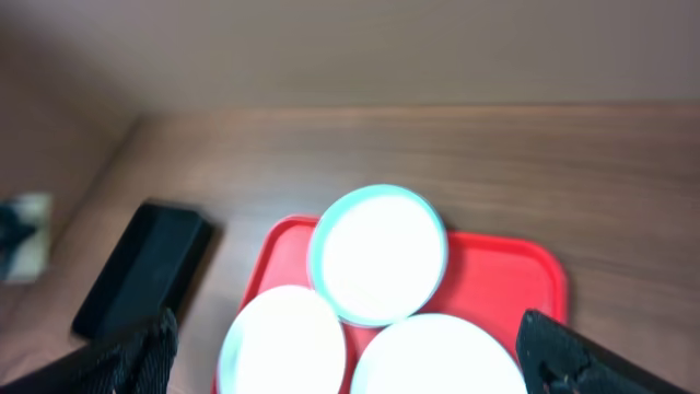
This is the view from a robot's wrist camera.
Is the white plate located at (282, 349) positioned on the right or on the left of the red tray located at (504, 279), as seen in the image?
left
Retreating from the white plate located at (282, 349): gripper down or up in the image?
up
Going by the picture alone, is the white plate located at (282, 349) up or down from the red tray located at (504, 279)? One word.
down
